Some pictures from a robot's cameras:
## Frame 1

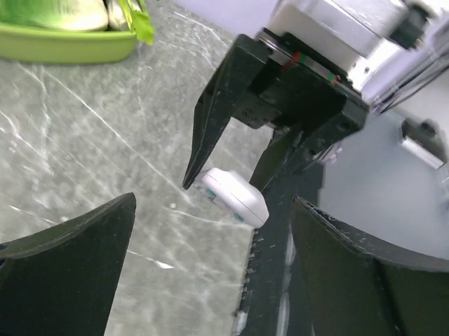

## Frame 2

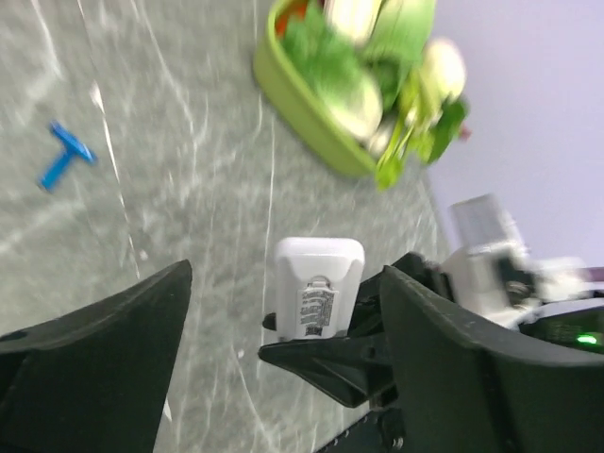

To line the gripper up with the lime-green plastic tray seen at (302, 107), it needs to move 0.4 centimeters to the right.
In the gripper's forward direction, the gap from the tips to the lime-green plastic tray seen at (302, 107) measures 33.3 centimeters.
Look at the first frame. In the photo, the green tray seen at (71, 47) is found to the left of the gripper.
